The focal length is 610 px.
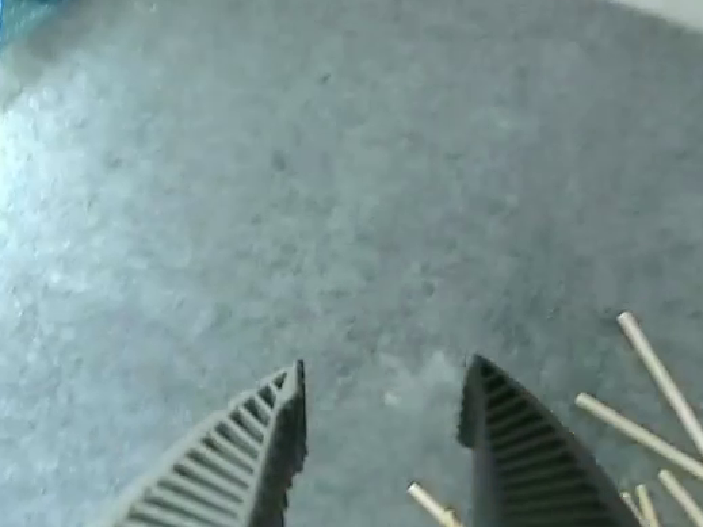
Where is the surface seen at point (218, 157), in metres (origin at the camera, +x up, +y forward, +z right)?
(0.061, 0.357, -0.077)

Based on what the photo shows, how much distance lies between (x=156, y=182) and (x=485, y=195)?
18.9 cm

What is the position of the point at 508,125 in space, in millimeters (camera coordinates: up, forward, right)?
(83, 372, 95)

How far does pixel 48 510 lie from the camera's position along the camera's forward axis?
11.71 inches

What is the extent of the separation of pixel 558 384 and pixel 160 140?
0.262 meters

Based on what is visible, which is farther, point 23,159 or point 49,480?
point 23,159

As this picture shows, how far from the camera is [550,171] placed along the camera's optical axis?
0.364 m

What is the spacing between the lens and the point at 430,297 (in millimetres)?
337

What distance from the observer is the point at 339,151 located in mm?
362

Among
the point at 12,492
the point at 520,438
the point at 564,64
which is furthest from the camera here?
the point at 564,64

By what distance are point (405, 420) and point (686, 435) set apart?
14.9 centimetres

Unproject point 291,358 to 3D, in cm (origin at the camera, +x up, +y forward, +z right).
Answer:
(-5.0, 32.3, -3.2)

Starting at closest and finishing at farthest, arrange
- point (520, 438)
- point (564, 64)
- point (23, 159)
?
point (520, 438), point (23, 159), point (564, 64)

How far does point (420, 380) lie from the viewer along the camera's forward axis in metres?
0.323

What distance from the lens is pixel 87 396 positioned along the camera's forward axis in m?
0.314

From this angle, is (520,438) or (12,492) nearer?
(520,438)

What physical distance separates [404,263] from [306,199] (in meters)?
0.067

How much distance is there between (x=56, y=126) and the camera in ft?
1.176

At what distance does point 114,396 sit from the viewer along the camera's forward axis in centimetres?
31.4

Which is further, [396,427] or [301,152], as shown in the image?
[301,152]

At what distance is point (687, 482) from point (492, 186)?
0.189m

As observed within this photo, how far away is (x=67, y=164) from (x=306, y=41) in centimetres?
16.0

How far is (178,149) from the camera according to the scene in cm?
35.7
